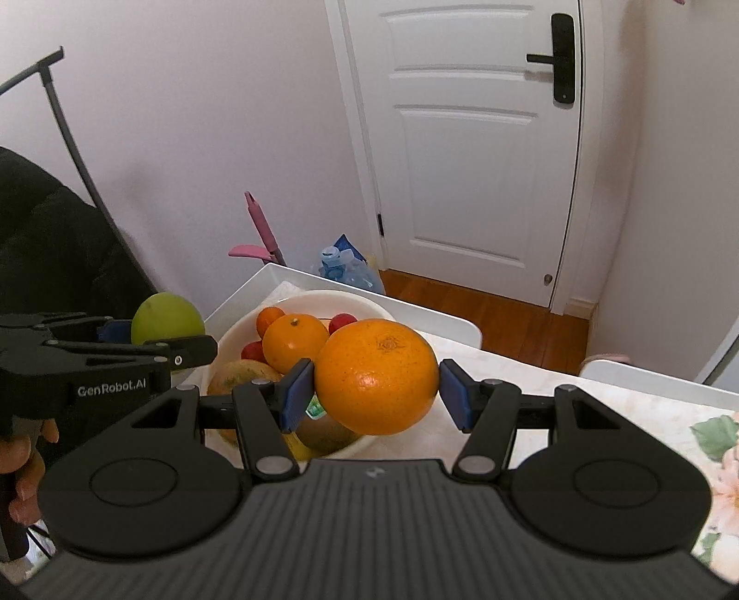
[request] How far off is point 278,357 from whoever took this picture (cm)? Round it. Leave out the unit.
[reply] 28
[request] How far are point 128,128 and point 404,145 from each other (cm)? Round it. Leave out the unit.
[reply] 91
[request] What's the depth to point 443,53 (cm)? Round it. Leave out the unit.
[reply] 87
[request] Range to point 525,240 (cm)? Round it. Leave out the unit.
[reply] 116
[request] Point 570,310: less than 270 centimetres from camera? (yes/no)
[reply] Yes
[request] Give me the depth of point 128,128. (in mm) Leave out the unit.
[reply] 549
